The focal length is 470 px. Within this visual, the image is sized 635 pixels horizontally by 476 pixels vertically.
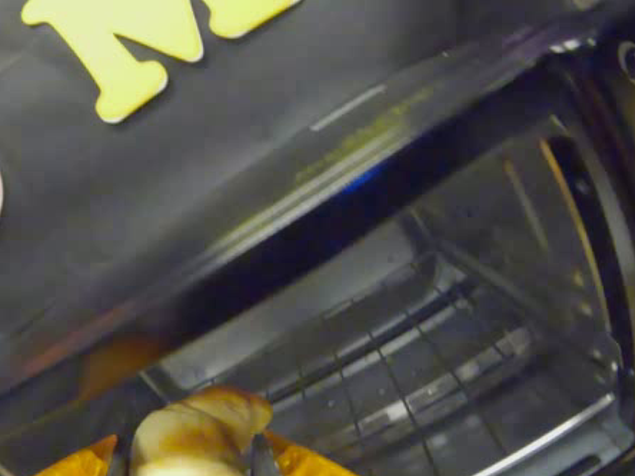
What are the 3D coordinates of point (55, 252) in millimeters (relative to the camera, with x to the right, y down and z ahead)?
(-378, 21, 589)

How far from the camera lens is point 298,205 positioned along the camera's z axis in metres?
0.096

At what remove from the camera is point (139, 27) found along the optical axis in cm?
55.5

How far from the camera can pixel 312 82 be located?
23.18 inches

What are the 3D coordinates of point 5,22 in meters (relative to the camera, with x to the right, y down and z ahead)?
(-0.454, -0.405, 0.523)

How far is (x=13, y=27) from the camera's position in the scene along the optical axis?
0.526 metres

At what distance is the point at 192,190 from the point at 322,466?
1.739 feet

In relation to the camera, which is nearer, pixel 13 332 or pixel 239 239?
pixel 239 239

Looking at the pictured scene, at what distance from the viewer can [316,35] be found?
1.896 feet

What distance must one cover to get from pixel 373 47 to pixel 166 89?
11.54 inches

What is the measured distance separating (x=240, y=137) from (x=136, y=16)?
25.9 cm

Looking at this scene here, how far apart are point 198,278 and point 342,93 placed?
55.2 centimetres

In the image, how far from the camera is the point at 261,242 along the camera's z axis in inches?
3.72

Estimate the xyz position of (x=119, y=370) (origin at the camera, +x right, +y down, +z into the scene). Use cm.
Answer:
(-4.6, 3.7, 9.9)

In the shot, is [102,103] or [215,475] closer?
[215,475]

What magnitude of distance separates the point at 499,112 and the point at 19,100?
2.238 feet

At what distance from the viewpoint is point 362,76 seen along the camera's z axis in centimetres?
59.2

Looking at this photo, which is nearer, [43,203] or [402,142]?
[402,142]

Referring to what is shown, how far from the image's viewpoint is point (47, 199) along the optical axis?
1.885 feet

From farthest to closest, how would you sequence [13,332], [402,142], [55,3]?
[13,332], [55,3], [402,142]

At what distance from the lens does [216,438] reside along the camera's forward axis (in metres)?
0.128

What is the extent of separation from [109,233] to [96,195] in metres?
0.065

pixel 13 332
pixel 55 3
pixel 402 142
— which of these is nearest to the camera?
pixel 402 142
